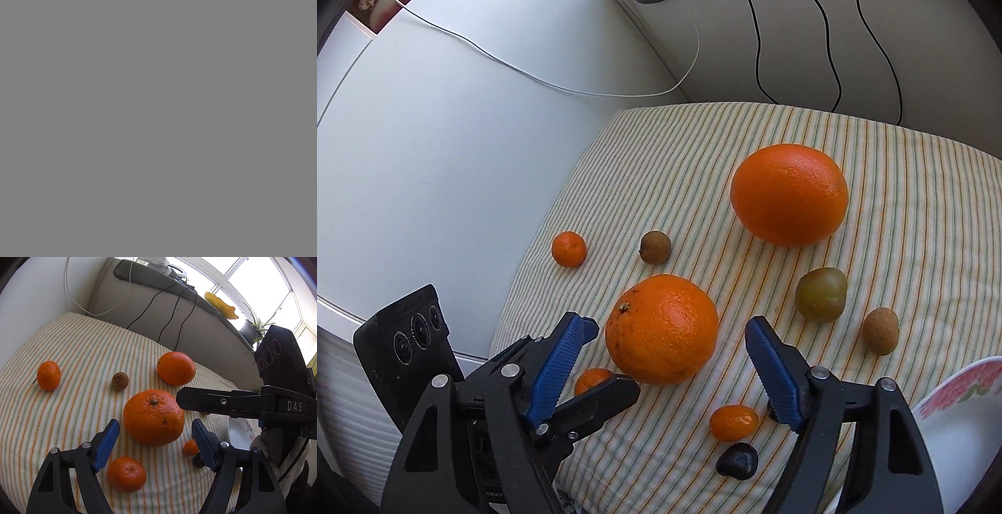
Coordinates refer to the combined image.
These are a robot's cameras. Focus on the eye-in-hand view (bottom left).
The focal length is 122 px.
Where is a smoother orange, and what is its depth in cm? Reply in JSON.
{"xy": [176, 368], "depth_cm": 20.1}
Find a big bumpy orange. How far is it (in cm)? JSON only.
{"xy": [153, 417], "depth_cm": 11.5}
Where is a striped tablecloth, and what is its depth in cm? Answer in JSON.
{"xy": [79, 359], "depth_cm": 16.2}
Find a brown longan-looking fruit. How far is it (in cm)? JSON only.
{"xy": [119, 380], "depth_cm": 15.9}
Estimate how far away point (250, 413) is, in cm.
6.4
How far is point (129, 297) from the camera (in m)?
0.33
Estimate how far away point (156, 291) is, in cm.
31.4
